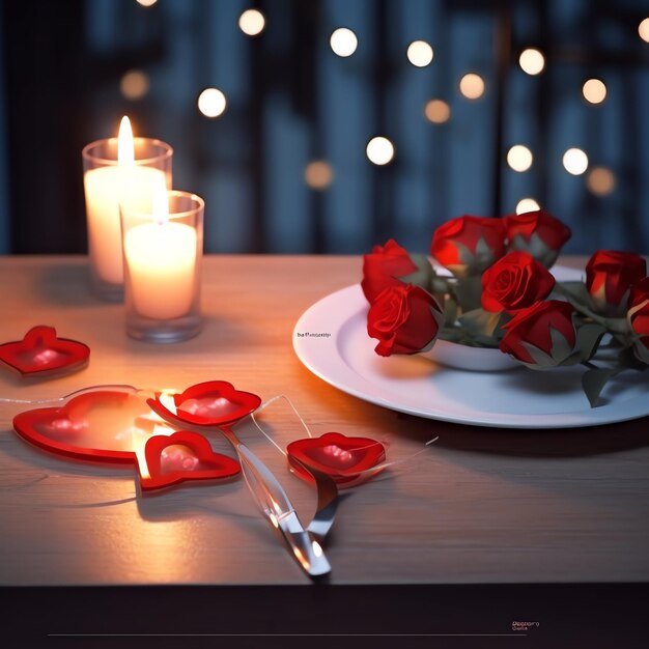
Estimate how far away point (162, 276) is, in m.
1.313
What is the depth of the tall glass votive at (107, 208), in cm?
139.5
